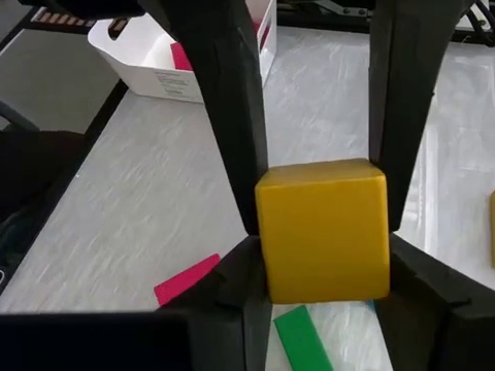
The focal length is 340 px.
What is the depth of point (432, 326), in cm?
6.4
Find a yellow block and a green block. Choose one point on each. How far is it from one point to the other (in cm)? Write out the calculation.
Yellow block: at (321, 199), depth ≈ 7.8 cm
Green block: at (296, 329), depth ≈ 27.2 cm
Gap in the image plane ≈ 11.3 cm
Depth gap = 27.2 − 7.8 = 19.4 cm
Total distance = √(gap in the image plane² + depth gap²) = √(11.3² + 19.4²) = 22.5 cm
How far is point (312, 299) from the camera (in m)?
0.085
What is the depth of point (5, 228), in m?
0.328
